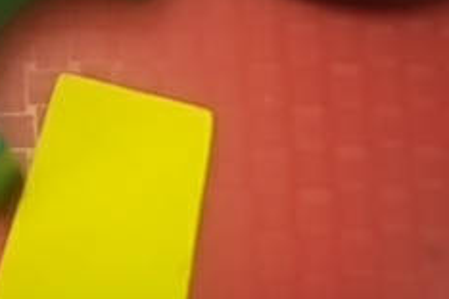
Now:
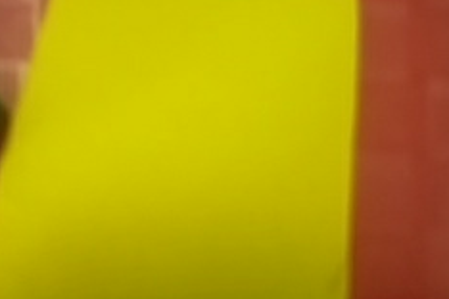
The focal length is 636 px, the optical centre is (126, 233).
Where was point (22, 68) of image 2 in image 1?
[28, 151]
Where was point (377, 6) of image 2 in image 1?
[223, 110]
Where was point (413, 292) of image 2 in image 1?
[250, 267]
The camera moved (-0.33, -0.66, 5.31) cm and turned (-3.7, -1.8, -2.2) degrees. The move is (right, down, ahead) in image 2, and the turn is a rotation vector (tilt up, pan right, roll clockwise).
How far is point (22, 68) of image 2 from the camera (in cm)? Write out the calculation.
Match in image 1: (28, 151)
Lens distortion: small
Without the rotation = (28, 151) rotated by (3.7, 1.8, 2.2) degrees = (51, 106)
Parallax in y = 106 - 68 = 38 px
Pixels from centre = 106 - 233 = -127 px
Depth = (focal length * move down - pixels from centre * move ahead) / parallax = (636 * (-0.66) - (-127) * 5.31) / 38 = (-419.76 - (-674.37)) / 38 = 254.61 / 38 = 6.7 cm
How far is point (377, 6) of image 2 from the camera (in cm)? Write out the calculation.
Match in image 1: (223, 110)
Lens distortion: too large to triangulate
Estimated depth: about 6.6 cm
